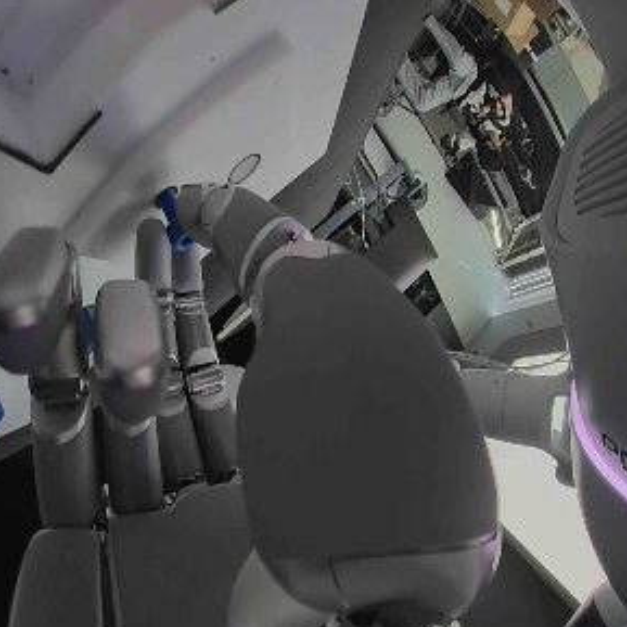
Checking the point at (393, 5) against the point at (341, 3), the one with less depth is the point at (341, 3).
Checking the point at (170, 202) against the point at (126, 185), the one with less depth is the point at (126, 185).
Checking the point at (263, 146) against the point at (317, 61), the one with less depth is the point at (317, 61).
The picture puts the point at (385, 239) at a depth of 150.6 cm.
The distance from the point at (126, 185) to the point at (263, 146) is 8.5 cm.
